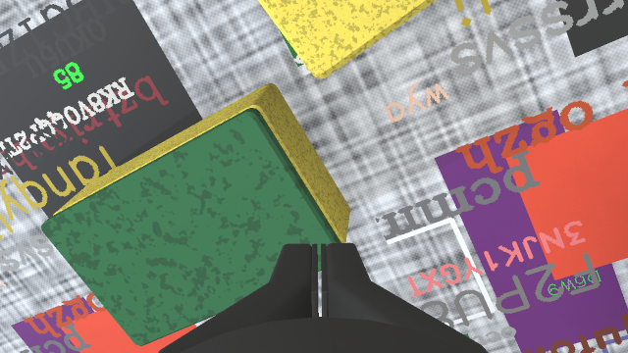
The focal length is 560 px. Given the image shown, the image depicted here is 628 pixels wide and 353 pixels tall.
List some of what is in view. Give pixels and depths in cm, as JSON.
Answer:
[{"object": "sponge", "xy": [200, 217], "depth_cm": 18.2}]

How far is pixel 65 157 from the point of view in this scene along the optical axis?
0.723 ft

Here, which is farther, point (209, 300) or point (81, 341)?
point (81, 341)

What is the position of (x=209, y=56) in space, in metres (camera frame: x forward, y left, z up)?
(0.197, 0.037, 0.042)

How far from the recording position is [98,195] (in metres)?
0.18

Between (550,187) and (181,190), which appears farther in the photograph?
(550,187)

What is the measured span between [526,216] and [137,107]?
0.488 feet

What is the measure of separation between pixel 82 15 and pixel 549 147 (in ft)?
0.55

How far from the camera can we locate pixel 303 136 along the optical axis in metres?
0.20

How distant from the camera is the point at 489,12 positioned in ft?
0.59

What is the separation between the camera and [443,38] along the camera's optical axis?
0.605 ft

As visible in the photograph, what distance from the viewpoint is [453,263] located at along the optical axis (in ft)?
0.72

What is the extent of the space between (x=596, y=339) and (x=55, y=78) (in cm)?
23.2

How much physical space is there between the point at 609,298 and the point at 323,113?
0.13 metres

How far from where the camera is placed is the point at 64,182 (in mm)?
225

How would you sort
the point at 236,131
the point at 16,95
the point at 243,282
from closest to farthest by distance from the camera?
the point at 236,131
the point at 243,282
the point at 16,95

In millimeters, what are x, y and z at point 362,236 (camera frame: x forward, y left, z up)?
(219, -19, -23)

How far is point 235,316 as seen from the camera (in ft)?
0.31
